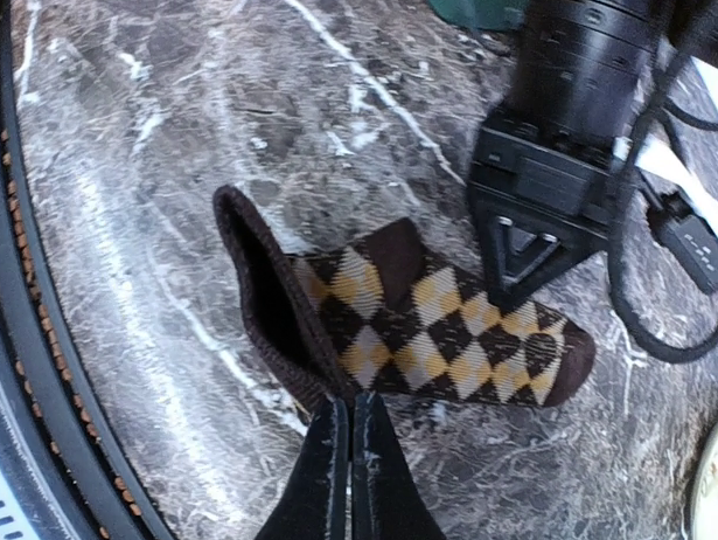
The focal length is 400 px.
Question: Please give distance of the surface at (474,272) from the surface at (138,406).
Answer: 20.3 cm

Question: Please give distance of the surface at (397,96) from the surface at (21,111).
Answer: 24.2 cm

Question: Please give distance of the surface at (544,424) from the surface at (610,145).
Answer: 18.3 cm

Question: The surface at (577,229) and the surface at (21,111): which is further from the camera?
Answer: the surface at (21,111)

